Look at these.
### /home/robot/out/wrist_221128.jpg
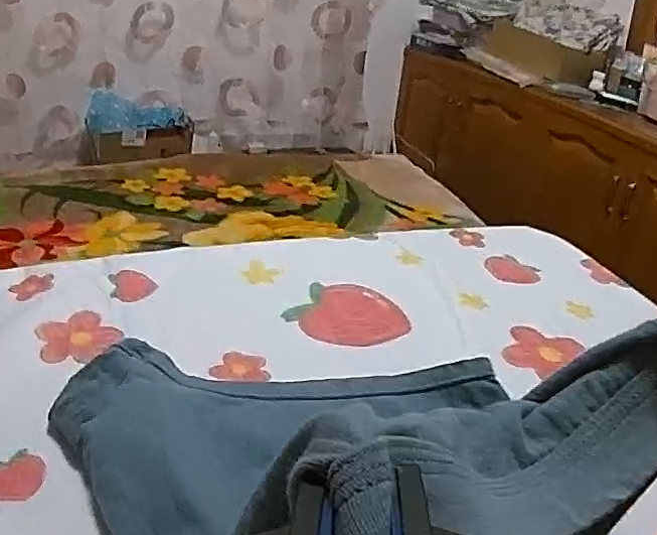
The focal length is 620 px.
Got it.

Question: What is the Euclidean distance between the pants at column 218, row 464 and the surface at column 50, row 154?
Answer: 181 cm

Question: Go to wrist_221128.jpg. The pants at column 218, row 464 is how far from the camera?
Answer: 23 cm

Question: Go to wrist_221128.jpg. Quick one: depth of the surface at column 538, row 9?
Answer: 189 cm

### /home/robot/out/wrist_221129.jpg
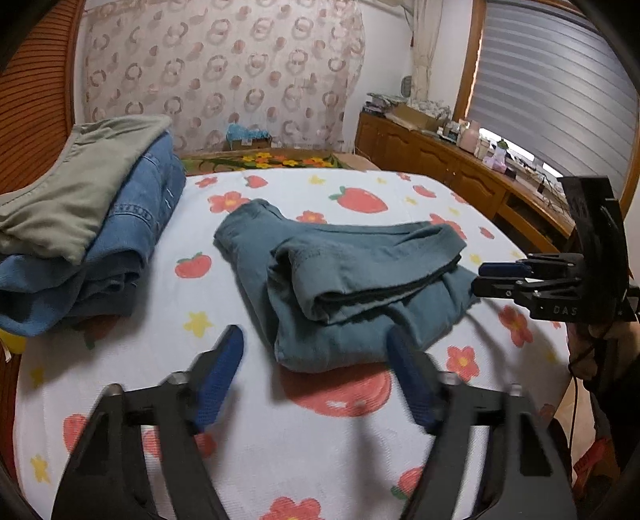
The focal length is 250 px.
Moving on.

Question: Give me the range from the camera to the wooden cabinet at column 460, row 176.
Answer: 118 cm

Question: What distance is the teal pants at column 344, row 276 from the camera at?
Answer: 13 cm

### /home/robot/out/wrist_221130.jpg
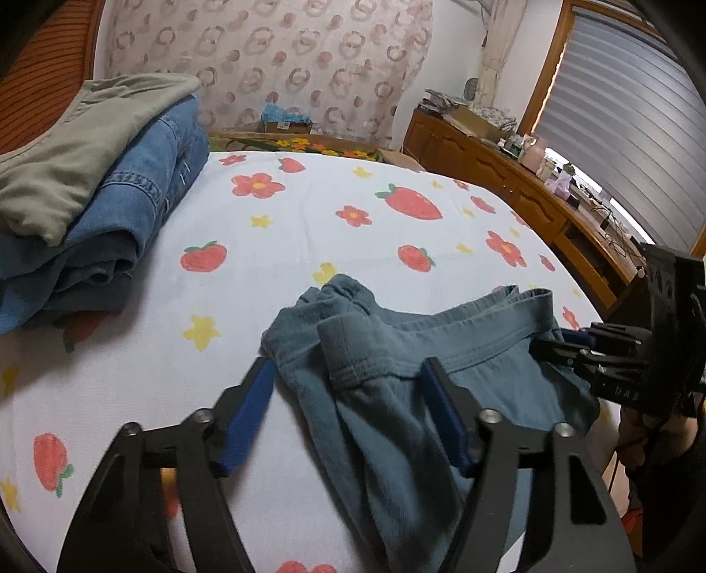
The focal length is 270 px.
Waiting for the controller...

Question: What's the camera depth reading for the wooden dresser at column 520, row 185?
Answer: 111 cm

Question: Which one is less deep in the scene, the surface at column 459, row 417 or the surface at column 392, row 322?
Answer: the surface at column 459, row 417

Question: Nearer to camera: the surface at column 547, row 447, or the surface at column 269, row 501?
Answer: the surface at column 547, row 447

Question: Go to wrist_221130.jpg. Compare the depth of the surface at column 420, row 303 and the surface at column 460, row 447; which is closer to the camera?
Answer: the surface at column 460, row 447

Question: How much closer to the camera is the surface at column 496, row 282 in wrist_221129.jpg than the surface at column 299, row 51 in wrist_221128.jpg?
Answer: 180 cm

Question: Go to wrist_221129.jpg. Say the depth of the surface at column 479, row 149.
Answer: 119 cm

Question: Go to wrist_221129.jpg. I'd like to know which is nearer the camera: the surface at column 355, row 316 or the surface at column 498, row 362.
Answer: the surface at column 355, row 316

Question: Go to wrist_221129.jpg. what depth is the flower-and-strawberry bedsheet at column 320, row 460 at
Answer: 10 cm

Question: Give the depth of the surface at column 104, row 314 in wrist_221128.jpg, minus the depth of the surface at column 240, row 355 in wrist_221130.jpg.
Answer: 23 cm

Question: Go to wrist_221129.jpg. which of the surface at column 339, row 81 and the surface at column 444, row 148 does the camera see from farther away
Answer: the surface at column 339, row 81

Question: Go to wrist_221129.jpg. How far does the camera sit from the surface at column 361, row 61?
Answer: 143 cm

